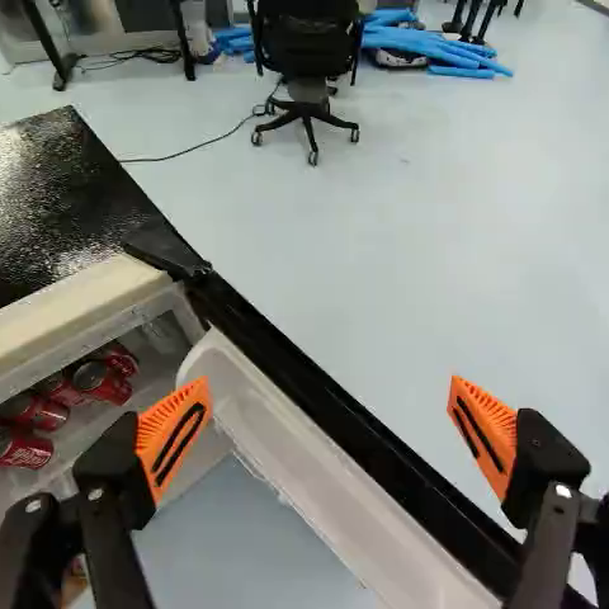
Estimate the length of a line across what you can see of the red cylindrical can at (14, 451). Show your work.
Actual size ≈ 5.5 cm
Opposite edges: (12, 465), (17, 431)
Size in the image = √((17 − 12)² + (465 − 431)²) = 34 px
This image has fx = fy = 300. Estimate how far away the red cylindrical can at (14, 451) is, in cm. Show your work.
Distance = focal length × actual size ÷ size in the image = 300 × 5.5 ÷ 34 = 48.5 cm
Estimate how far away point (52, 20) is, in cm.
199.4
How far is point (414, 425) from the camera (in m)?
1.03
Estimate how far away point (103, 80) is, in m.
2.08
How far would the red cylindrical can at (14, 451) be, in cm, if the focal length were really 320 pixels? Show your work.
Distance = focal length × actual size ÷ size in the image = 320 × 5.5 ÷ 34 = 51.8 cm
